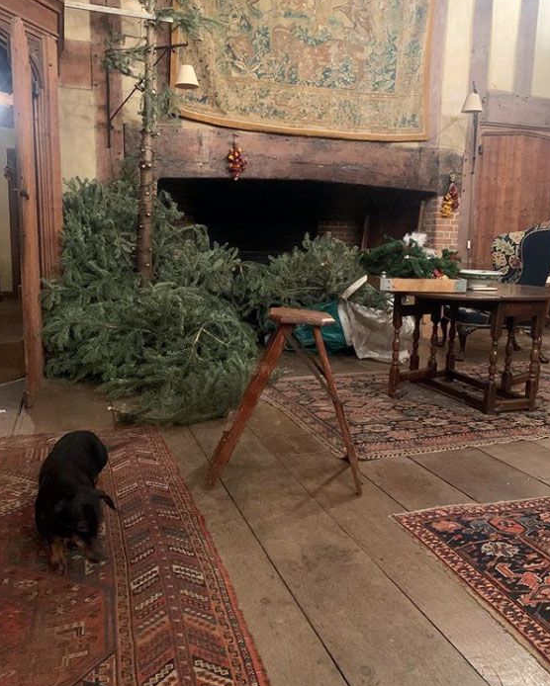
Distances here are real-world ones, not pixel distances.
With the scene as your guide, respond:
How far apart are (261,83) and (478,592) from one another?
15.6 ft

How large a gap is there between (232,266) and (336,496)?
2.53 m

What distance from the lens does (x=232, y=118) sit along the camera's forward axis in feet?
16.9

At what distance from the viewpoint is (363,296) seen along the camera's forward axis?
4.85 metres

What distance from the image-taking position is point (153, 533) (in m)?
1.91

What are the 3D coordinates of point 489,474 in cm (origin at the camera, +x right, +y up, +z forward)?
(92, -57, 248)

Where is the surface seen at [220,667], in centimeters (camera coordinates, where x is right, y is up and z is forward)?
(-13, -75, 134)

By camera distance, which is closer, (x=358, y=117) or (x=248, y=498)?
(x=248, y=498)

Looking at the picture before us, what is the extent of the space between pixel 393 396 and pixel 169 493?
71.0 inches

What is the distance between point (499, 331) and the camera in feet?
10.4

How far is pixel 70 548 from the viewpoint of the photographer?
1752mm

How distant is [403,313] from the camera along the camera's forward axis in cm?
364

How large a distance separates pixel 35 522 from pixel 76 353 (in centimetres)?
197

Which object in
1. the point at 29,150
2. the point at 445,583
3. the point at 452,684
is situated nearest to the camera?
the point at 452,684

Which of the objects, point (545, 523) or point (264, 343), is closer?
point (545, 523)

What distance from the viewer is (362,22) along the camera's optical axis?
552 cm

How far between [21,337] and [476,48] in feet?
17.9

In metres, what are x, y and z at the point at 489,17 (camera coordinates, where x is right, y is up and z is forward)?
(2.30, 3.50, 6.12)

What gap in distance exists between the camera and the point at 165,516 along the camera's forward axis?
6.67 feet

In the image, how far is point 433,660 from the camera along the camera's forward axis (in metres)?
1.39

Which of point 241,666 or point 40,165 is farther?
point 40,165

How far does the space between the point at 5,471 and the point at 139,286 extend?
1944 millimetres

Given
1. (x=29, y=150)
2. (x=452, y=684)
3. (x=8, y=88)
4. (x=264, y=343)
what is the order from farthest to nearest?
(x=264, y=343), (x=8, y=88), (x=29, y=150), (x=452, y=684)
